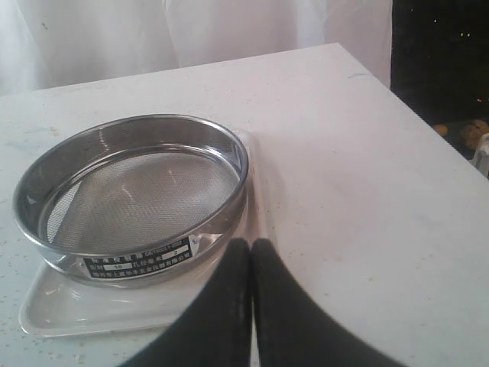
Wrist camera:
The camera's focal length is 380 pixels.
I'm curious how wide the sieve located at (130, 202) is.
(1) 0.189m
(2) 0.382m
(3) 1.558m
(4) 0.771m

1

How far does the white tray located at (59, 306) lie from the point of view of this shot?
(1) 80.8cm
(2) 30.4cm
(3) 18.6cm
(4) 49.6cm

2

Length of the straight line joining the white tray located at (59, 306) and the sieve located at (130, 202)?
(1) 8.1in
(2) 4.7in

2

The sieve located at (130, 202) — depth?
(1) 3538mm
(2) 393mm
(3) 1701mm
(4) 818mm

2

